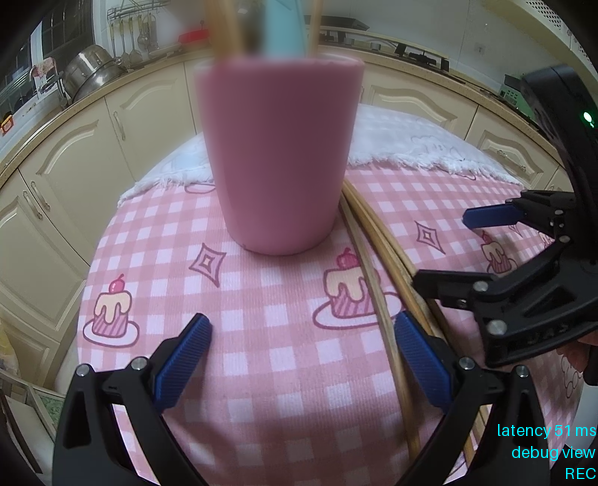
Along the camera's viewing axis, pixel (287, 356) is 10.6 centimeters out.
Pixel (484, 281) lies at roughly 7.8 centimeters from the camera.
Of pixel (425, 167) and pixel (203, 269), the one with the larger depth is pixel (425, 167).
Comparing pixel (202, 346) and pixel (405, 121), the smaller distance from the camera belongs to pixel (202, 346).
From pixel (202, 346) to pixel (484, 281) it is 13.5 centimeters.
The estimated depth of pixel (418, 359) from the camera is 8.1 centimeters.
